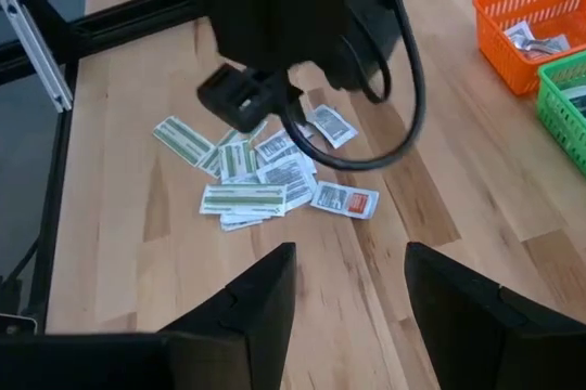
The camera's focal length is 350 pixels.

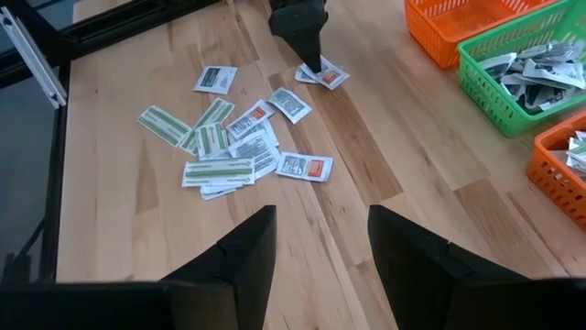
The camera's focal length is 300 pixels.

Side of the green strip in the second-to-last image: left.
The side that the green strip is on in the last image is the left.
